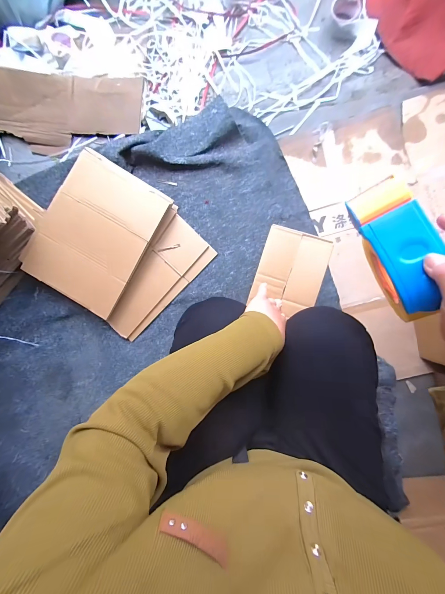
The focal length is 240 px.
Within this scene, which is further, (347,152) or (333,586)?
(347,152)

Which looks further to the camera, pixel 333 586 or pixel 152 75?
pixel 152 75

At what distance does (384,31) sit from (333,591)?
128.5 centimetres

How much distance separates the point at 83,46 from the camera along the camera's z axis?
31.55 inches

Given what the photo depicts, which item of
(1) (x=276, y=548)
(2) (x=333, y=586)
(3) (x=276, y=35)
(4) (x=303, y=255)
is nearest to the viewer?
(2) (x=333, y=586)

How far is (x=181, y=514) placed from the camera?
0.611 ft

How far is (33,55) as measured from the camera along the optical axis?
2.602 ft

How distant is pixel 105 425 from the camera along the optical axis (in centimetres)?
23.9

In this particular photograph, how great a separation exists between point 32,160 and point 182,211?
592mm

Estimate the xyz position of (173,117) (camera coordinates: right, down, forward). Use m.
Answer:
(-0.160, -0.582, 0.794)

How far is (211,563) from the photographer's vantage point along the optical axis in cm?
16.9

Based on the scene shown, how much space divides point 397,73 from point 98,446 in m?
1.180

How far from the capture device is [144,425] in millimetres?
247

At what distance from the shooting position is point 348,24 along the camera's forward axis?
73.9 centimetres

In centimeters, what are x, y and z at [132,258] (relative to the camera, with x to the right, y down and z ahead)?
(-25.8, -11.2, 70.3)

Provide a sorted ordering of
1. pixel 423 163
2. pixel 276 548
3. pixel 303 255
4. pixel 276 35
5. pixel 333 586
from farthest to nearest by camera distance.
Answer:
pixel 276 35, pixel 423 163, pixel 303 255, pixel 276 548, pixel 333 586

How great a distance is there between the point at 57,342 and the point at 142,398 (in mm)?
716

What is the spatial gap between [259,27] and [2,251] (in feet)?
3.473

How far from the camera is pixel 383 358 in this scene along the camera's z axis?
0.709 metres

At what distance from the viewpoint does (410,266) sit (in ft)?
0.880

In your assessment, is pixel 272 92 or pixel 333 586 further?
pixel 272 92

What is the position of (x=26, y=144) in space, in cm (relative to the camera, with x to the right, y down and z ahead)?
(-68.6, -53.4, 85.6)

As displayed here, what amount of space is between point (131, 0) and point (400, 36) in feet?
2.870
